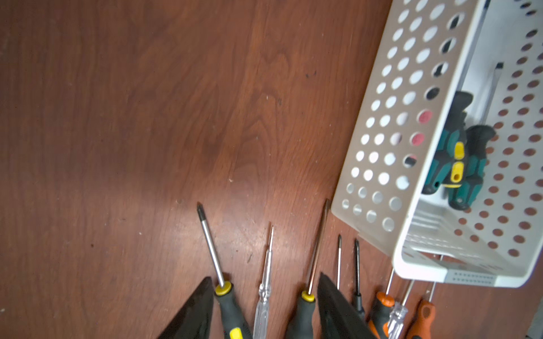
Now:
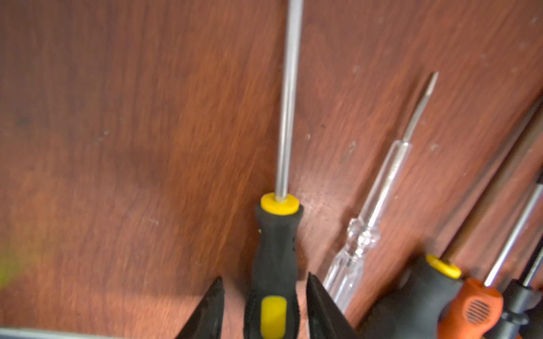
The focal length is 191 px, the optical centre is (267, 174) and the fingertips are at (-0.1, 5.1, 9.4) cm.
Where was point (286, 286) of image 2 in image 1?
[238, 322]
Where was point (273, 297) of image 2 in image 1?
[234, 330]
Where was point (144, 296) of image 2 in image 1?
out of view
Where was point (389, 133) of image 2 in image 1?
[266, 246]
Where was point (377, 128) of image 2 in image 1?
[259, 246]
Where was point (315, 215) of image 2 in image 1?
[242, 287]
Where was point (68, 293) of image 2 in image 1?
out of view
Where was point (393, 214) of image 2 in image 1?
[279, 277]
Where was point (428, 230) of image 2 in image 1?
[300, 279]
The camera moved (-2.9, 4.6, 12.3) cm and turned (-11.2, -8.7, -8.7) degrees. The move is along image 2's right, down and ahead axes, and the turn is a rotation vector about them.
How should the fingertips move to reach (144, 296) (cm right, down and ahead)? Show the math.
Same point in image 1: out of view, so can't triangulate
Estimated depth ≈ 9.1 cm
Right of the camera ≈ -5.9 cm
Down from the camera ≈ 5.5 cm
Offset = (right, down, depth) - fingertips = (-5.9, 5.5, 9.1) - (-0.1, 5.1, 9.4) = (-5.8, 0.4, -0.3) cm
Is that point where the fingertips would close? no
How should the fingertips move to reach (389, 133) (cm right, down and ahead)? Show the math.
Same point in image 1: (266, 246)
Lens distortion: small
Corrected for the turn = (266, 246) rotated by (11.2, 8.7, 8.7) degrees = (287, 207)
Shift in x = 287 - 389 = -102 px
Pixels from centre = 287 - 267 = 20 px
Depth = (focal length × move right - pixels from centre × move ahead) / shift = (191 × (-2.9) - 20 × 12.3) / (-102) = (-553.9 - 246) / (-102) = -799.9 / (-102) = 7.8 cm
Right of the camera = (x - centre x) × depth / focal length = (389 - 267) × 7.8 / 191 = 5.0 cm
Down from the camera = (y - centre y) × depth / focal length = (133 - 174) × 7.8 / 191 = -1.7 cm
Offset = (right, down, depth) - fingertips = (5.0, -1.7, 7.8) - (-0.1, 5.1, 9.4) = (5.1, -6.8, -1.6) cm
Is that point where the fingertips would close? no
